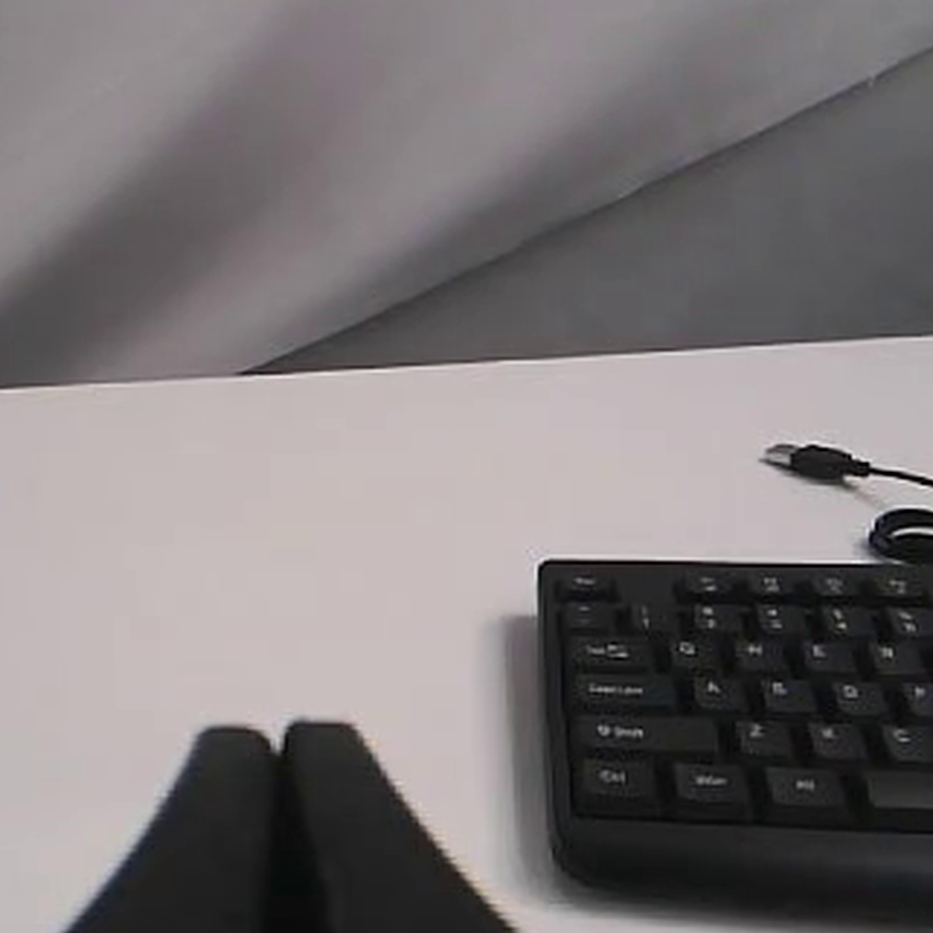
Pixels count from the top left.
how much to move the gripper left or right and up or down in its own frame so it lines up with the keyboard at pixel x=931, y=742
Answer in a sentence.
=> Move 171 millimeters to the right and 117 millimeters down.
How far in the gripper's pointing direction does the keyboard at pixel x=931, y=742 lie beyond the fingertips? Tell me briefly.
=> Looks like 228 millimeters.
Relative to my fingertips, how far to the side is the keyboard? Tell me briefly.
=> Close to 171 millimeters to the right.
